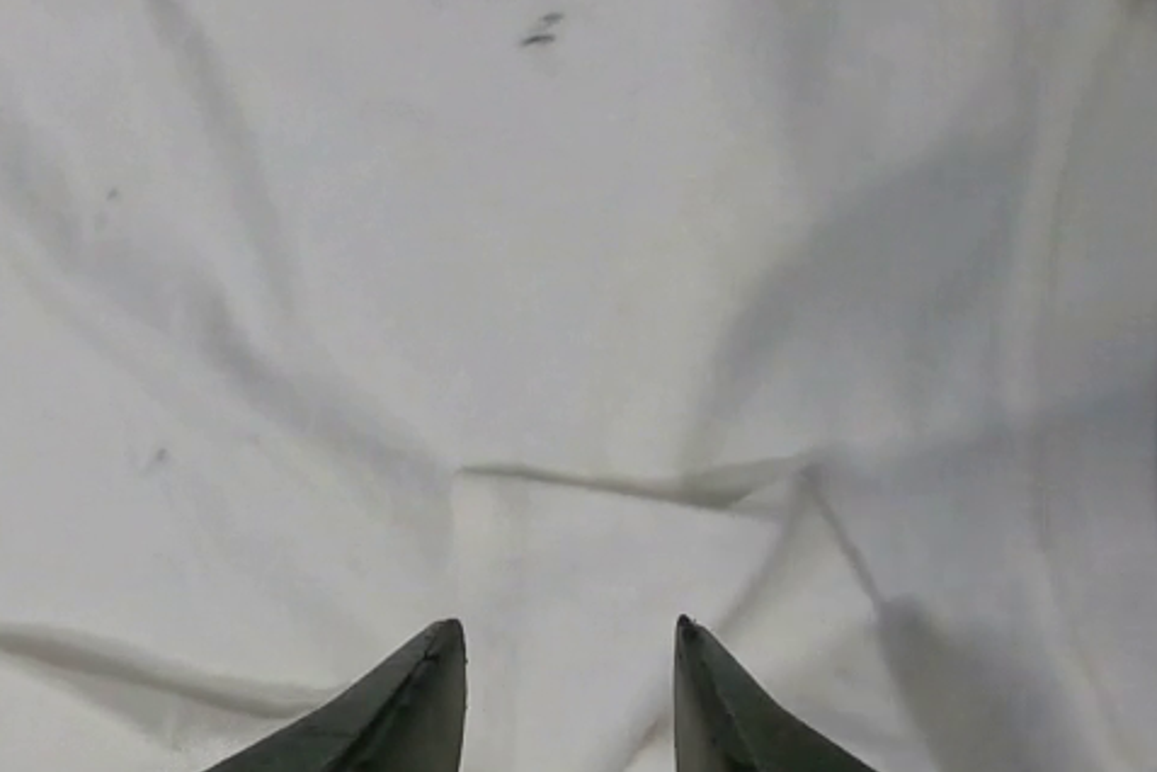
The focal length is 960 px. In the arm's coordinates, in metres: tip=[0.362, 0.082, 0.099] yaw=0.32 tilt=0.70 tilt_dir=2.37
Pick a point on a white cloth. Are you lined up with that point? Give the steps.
White cloth: at (285, 309)
Spot straight below the gripper: (714, 519)
Gap right in the picture ≈ -0.117 m
Gap up in the picture ≈ 0.048 m
Picture right, in the arm's axes = (cos(yaw), sin(yaw)) = (cos(0.32), sin(0.32)) = (0.949, 0.315)
Picture up, in the arm's axes = (-sin(yaw), cos(yaw)) = (-0.315, 0.949)
Move = gap right × picture right + gap up × picture up = -0.117 × (0.949, 0.315) + 0.048 × (-0.315, 0.949) = (-0.126, 0.009) m
Target = tip + move = (0.362, 0.082) + (-0.126, 0.009) = (0.236, 0.091) m
Distance to move = √((-0.126)² + 0.009²) = 0.126 m
Lined up (within 0.02 m)? 0.126 ≥ 0.02, so no
